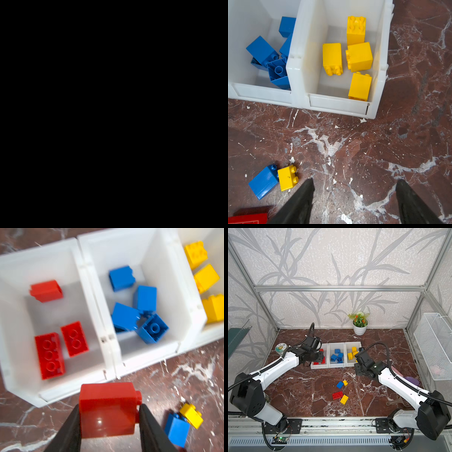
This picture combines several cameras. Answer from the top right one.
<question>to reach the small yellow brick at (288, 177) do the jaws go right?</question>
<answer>No</answer>
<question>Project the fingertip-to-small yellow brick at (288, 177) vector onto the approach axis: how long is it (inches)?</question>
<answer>3.1 inches</answer>
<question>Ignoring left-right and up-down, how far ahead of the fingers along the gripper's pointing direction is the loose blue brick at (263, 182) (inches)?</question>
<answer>2.9 inches</answer>
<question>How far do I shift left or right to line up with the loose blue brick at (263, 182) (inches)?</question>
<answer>Left by 5.6 inches</answer>
